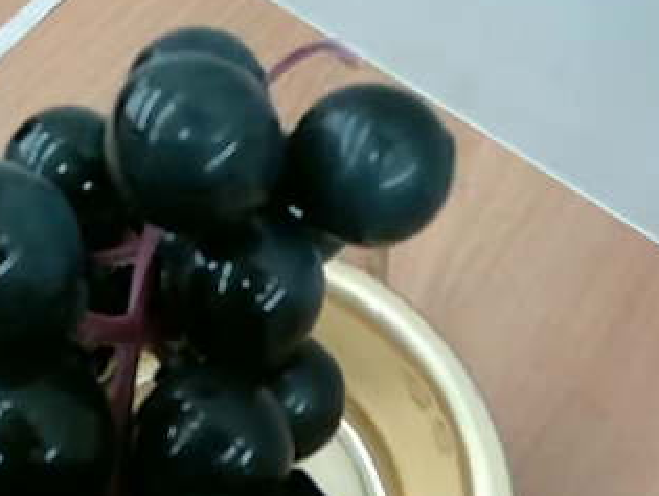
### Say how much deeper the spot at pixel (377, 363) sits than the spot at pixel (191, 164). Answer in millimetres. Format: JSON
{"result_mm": 147}

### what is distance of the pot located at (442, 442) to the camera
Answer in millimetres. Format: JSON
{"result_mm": 232}

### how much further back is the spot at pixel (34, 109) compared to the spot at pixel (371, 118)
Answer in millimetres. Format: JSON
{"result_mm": 246}

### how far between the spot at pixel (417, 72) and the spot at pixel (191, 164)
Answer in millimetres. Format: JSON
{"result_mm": 285}

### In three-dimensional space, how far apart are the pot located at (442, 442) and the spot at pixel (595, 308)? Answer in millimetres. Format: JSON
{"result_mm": 130}

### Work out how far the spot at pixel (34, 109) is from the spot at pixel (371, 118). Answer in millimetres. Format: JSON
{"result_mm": 284}

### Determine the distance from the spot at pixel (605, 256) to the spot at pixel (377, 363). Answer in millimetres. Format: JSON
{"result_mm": 146}

